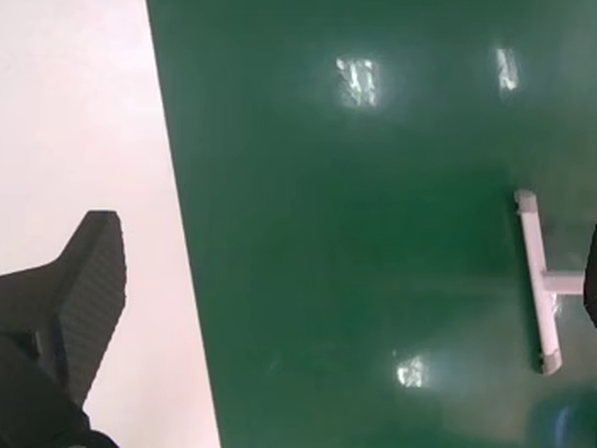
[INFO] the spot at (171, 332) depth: 14.5 in.
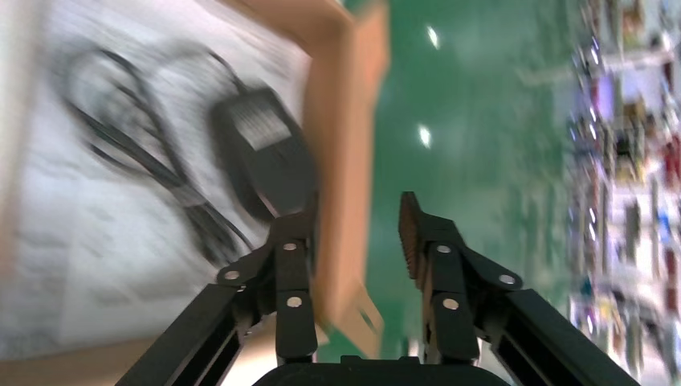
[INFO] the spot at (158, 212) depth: 8.1 in.
